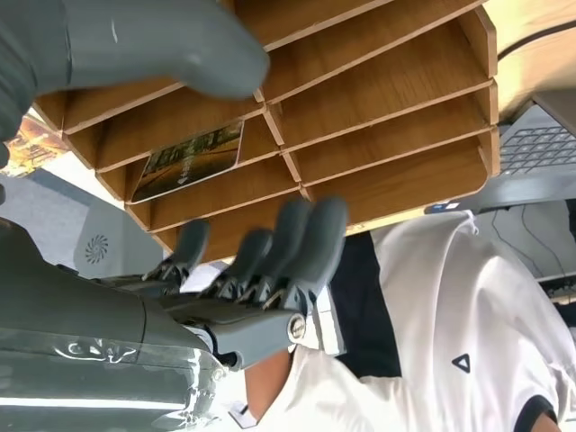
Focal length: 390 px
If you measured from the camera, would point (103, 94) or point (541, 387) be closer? point (103, 94)
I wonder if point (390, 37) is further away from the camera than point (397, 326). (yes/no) no
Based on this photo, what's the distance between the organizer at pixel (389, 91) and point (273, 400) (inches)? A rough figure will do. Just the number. 21
